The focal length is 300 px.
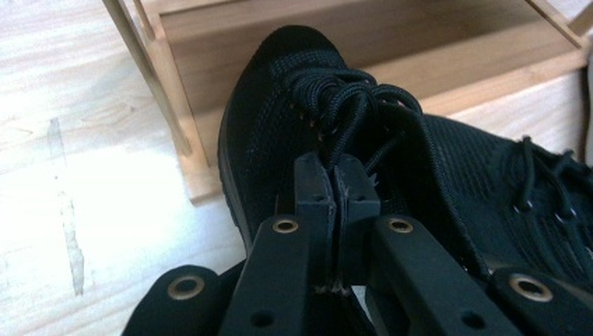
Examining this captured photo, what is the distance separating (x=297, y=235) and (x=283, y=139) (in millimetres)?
74

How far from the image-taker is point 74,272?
0.206 metres

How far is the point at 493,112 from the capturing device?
0.298 m

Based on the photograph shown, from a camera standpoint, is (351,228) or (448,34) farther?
(448,34)

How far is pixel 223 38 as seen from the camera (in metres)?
0.306

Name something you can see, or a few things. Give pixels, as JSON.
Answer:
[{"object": "laces", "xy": [346, 105]}]

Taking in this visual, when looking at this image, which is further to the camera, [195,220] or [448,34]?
[448,34]

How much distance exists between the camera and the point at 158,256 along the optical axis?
215 millimetres

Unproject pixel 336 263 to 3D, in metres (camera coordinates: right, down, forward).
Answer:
(0.011, 0.027, 0.085)

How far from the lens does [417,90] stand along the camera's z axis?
11.76 inches

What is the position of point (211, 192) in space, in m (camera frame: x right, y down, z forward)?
(-0.064, 0.018, 0.231)

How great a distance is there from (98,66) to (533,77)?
0.435 metres

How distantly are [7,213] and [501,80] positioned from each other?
1.464 feet

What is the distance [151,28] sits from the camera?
0.298 metres

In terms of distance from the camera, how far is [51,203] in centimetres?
22.5

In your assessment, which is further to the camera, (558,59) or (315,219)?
(558,59)

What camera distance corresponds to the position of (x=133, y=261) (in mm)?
212

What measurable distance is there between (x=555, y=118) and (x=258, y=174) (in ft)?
1.067
